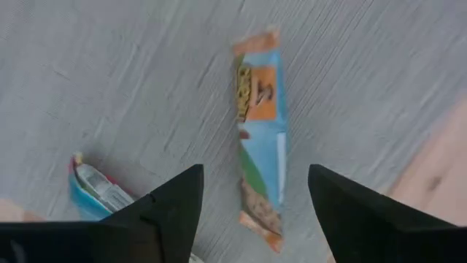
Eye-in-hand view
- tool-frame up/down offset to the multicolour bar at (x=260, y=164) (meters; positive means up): -0.023
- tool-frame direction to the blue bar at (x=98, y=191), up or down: down
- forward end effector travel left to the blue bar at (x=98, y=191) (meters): 0.062
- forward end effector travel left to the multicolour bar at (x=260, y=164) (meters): 0.051
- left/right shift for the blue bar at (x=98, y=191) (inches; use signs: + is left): 4.7
